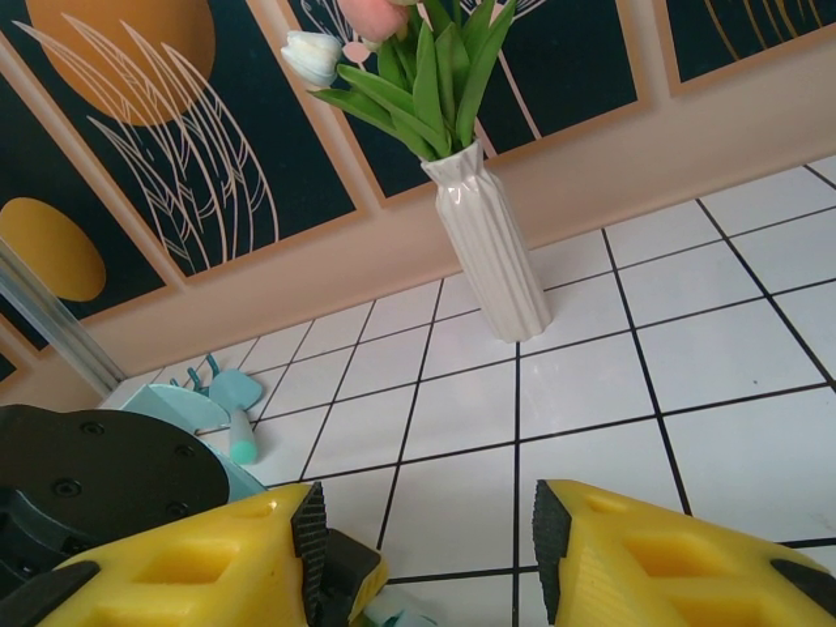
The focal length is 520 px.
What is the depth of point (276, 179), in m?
0.668
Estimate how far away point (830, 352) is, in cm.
32.8
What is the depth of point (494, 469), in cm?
37.2
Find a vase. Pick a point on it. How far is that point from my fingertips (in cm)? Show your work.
Where the fingertips would meet: at (429, 509), depth ≈ 9.3 cm
Vase: at (472, 201), depth ≈ 41.1 cm
Ahead = object depth - fingertip depth = 41.1 - 9.3 = 31.8 cm
Right of the fingertips ≈ 4.1 cm
Down from the fingertips ≈ -12.8 cm
Straight-line distance = √(ahead² + right² + down²) = √(31.8² + 4.1² + (-12.8)²) = 34.5 cm
